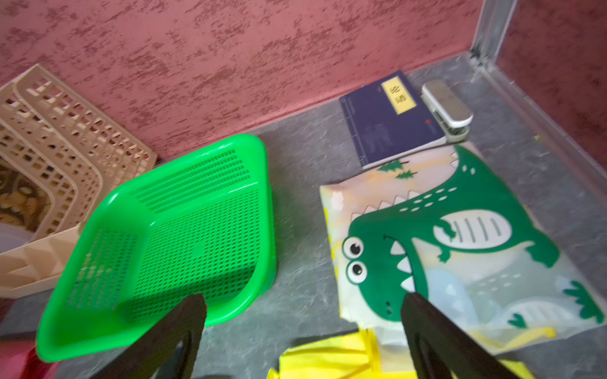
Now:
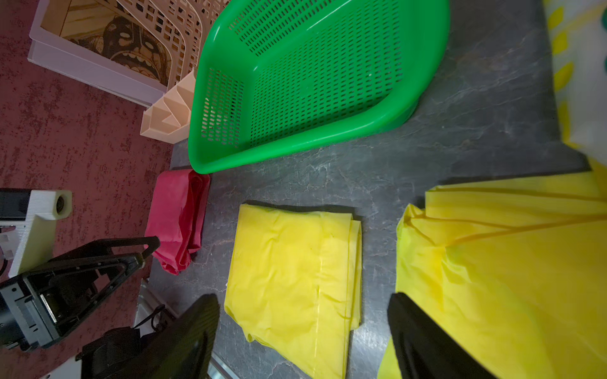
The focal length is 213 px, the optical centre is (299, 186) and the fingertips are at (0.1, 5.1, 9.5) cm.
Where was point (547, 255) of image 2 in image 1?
out of view
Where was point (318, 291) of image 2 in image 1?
out of view
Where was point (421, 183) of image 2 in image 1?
[280, 344]
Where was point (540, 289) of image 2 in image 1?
out of view
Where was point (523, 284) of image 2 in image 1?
out of view
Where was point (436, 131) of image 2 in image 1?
[288, 298]
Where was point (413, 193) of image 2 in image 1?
[276, 355]
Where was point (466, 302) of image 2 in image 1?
out of view
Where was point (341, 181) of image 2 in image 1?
[221, 346]
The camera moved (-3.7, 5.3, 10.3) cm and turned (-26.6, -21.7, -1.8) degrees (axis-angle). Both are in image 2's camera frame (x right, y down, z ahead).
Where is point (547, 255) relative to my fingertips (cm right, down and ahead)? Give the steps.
Same point in image 1: out of view, so can't triangulate
Depth by eye ≈ 14.7 cm
Right of the camera ≈ 17.2 cm
Down from the camera ≈ 4.4 cm
Offset = (right, down, depth) − fingertips = (17.2, 4.4, 14.7) − (0.1, 5.1, 9.5) = (17.1, -0.7, 5.2) cm
If I closed now, would that point be between the fingertips? no
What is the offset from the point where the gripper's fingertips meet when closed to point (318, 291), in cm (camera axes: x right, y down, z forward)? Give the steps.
Same point in image 1: out of view, so can't triangulate
Depth by eye ≈ 26.7 cm
Right of the camera ≈ 2.4 cm
Down from the camera ≈ 12.2 cm
Offset = (right, down, depth) − fingertips = (2.4, 12.2, 26.7) − (0.1, 5.1, 9.5) = (2.3, 7.1, 17.2) cm
If I closed now, would that point be between the fingertips? no
